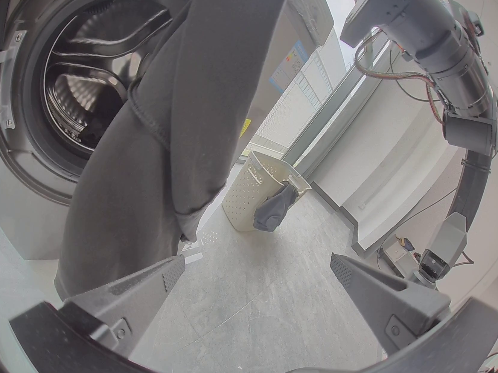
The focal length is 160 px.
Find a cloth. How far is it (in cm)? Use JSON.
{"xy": [269, 215], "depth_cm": 60.0}
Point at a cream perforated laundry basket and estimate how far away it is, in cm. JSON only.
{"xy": [261, 177], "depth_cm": 64.9}
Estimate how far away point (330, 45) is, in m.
1.078
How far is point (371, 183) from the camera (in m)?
2.147
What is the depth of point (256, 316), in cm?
45.4
